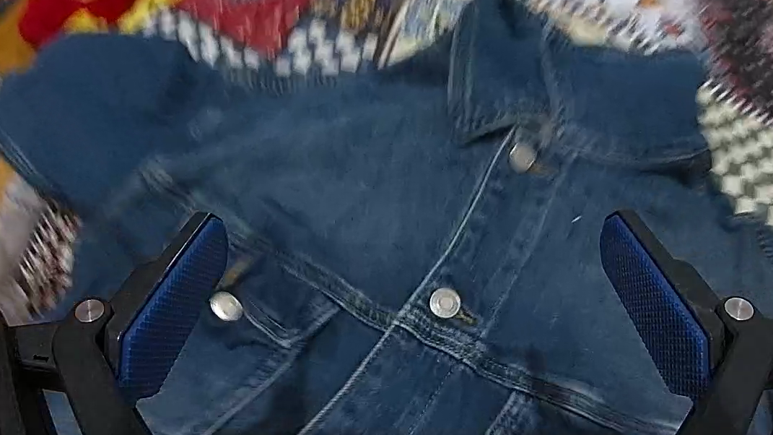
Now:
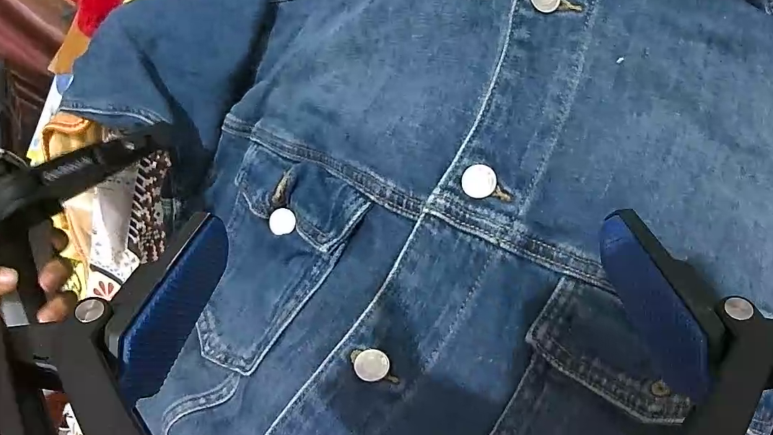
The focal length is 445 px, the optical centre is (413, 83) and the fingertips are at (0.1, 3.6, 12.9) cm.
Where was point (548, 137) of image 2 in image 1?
[510, 274]
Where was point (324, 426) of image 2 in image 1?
out of view
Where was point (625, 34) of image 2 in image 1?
[583, 197]
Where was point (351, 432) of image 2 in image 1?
out of view
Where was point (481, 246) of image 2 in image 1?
[445, 360]
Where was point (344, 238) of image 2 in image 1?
[307, 336]
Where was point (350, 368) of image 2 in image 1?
out of view
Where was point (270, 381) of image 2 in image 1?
out of view
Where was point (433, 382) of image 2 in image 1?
out of view
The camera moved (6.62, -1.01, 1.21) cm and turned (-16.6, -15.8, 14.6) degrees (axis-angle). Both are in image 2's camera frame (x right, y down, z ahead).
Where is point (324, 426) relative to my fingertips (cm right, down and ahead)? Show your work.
Match in image 1: out of view, so can't triangulate
Depth: about 15.1 cm
Right of the camera: about -3.9 cm
Down from the camera: about 15.3 cm
From the fingertips = (right, down, depth) - fingertips = (-3.9, 15.3, 15.1) - (0.1, 3.6, 12.9) = (-4.0, 11.7, 2.2) cm
Is that point where the fingertips would close? no
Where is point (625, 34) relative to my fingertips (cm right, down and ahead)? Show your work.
Match in image 1: (583, 197)
Lens distortion: significant, but it mostly cancels in the depth
With the camera's turn undone = (583, 197) rotated by (16.6, 15.8, -14.6) degrees = (750, 4)
Disparity in x = 750 - 625 = 125 px
Pixels from centre = 750 - 413 = 337 px
Depth = (focal length * move right - pixels from centre * move ahead) / disparity = (445 * 6.62 - 337 * 1.21) / 125 = (2945.9 - 407.77) / 125 = 2538.13 / 125 = 20.3 cm
Right of the camera: about 10.6 cm
Down from the camera: about -2.4 cm
From the fingertips = (right, down, depth) - fingertips = (10.6, -2.4, 20.3) - (0.1, 3.6, 12.9) = (10.5, -6.0, 7.4) cm
Is that point where the fingertips would close? no
